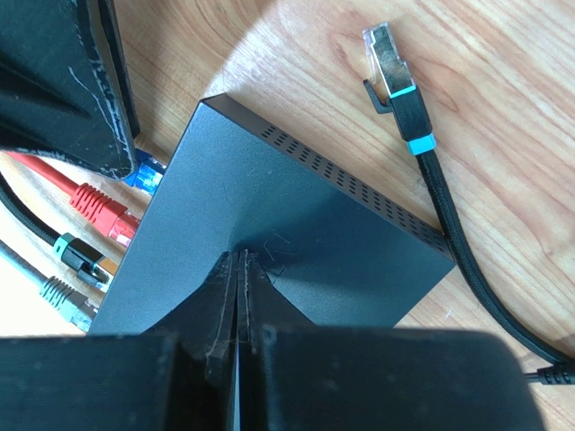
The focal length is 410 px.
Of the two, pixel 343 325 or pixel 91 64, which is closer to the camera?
pixel 91 64

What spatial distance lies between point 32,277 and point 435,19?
0.680 feet

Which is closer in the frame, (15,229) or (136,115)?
(136,115)

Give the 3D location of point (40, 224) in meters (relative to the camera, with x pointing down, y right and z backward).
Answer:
(0.004, -0.115, -0.176)

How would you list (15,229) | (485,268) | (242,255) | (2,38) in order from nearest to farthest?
(2,38) < (242,255) < (485,268) < (15,229)

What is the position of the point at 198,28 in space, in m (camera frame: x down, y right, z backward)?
(-0.069, -0.033, -0.146)

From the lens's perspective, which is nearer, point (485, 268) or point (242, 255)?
point (242, 255)

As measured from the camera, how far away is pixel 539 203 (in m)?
0.151

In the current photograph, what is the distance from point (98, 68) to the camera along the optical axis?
0.345ft

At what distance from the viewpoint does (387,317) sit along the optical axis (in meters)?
0.149

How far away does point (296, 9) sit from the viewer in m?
0.140

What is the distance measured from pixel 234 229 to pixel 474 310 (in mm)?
101

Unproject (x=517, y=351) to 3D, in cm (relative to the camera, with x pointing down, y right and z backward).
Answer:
(5.4, 9.1, -17.4)

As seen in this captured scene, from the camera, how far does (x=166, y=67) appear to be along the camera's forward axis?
0.504 ft

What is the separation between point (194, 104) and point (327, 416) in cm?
14.5

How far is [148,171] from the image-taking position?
153 mm

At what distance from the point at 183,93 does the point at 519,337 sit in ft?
0.529

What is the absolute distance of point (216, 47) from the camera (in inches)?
5.83

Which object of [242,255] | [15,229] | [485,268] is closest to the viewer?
[242,255]

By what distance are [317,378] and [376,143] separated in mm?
130

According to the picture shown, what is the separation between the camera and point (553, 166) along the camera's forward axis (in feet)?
0.481

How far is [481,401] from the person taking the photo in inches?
1.27

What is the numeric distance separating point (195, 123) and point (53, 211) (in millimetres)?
104
